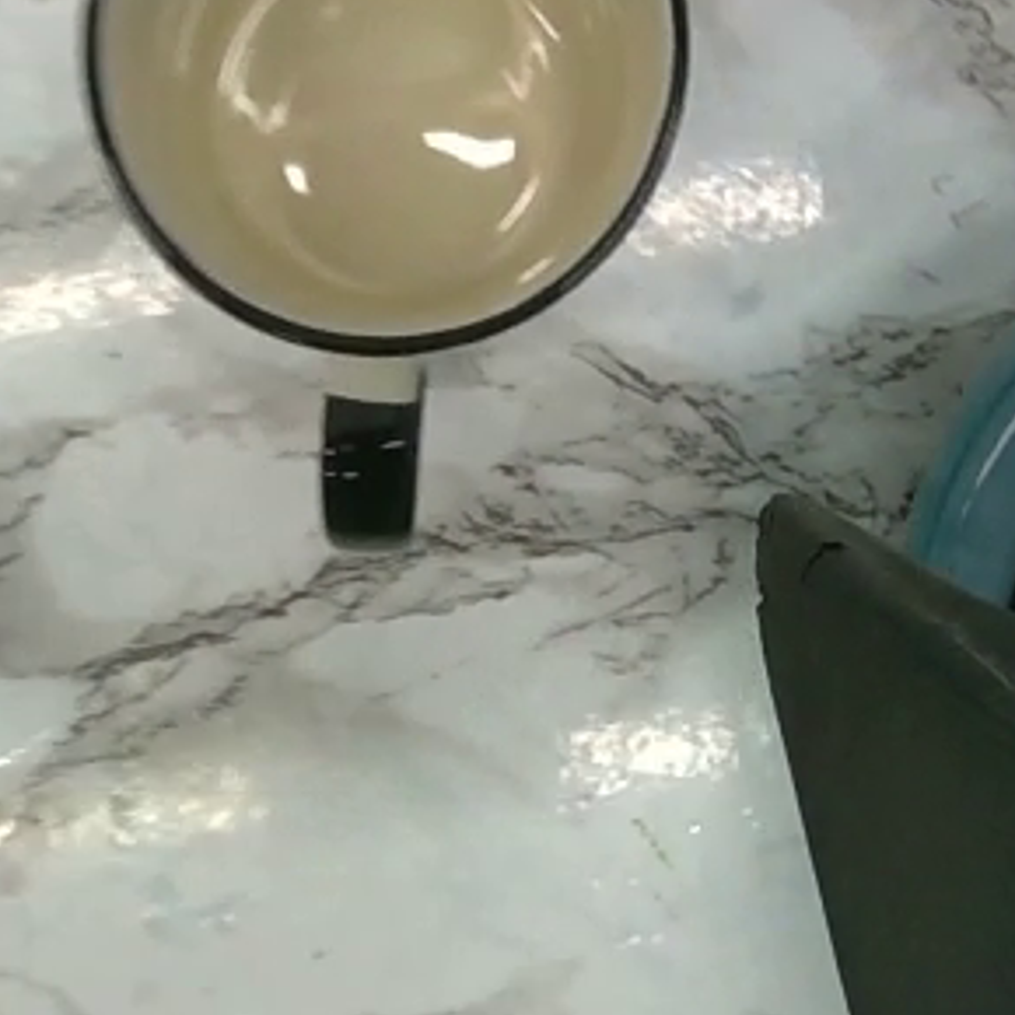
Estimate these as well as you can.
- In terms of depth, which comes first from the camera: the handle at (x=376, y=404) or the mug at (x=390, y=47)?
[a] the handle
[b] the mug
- [a]
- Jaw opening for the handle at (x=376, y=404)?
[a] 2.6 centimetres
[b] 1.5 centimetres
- [b]
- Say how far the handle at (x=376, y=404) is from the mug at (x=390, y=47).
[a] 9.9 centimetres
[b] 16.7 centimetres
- [a]
